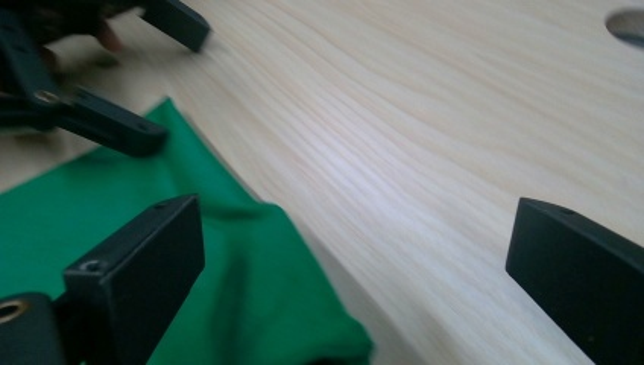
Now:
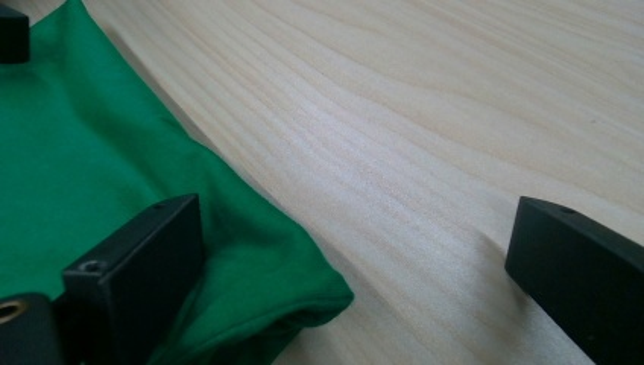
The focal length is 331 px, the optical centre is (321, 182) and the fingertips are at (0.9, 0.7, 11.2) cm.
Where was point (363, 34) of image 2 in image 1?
[432, 101]
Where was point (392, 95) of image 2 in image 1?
[458, 152]
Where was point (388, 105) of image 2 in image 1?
[455, 161]
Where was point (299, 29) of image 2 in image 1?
[379, 95]
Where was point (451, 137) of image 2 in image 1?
[507, 189]
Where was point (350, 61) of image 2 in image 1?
[423, 123]
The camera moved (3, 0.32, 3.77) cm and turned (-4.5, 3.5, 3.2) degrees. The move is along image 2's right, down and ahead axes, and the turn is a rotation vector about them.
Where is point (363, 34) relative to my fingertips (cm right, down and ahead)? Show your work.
In image 1: (432, 101)
Lens distortion: small
Corrected for the turn = (432, 101) rotated by (4.5, -3.5, -3.2) degrees = (407, 69)
Disparity in x = 407 - 363 = 44 px
Pixels from centre = 407 - 321 = 86 px
Depth = (focal length × move right - pixels from centre × move ahead) / disparity = (331 × 3 - 86 × 3.77) / 44 = (993 - 324.22) / 44 = 668.78 / 44 = 15.2 cm
Right of the camera = (x - centre x) × depth / focal length = (363 - 321) × 15.2 / 331 = 1.9 cm
Down from the camera = (y - centre y) × depth / focal length = (34 - 182) × 15.2 / 331 = -6.8 cm
From the fingertips = (right, down, depth) - fingertips = (1.9, -6.8, 15.2) - (0.9, 0.7, 11.2) = (1.0, -7.5, 4.0) cm
Would the fingertips close on that exact spot? no
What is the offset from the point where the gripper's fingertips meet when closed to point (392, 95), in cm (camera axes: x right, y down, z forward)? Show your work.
In image 1: (458, 152)
Lens distortion: small
Corrected for the turn = (458, 152) rotated by (4.5, -3.5, -3.2) degrees = (434, 120)
Disparity in x = 434 - 392 = 42 px
Pixels from centre = 434 - 321 = 113 px
Depth = (focal length × move right - pixels from centre × move ahead) / disparity = (331 × 3 - 113 × 3.77) / 42 = (993 - 426.01) / 42 = 566.99 / 42 = 13.5 cm
Right of the camera = (x - centre x) × depth / focal length = (392 - 321) × 13.5 / 331 = 2.9 cm
Down from the camera = (y - centre y) × depth / focal length = (95 - 182) × 13.5 / 331 = -3.5 cm
From the fingertips = (right, down, depth) - fingertips = (2.9, -3.5, 13.5) - (0.9, 0.7, 11.2) = (2.0, -4.2, 2.3) cm
Would the fingertips close on that exact spot? no
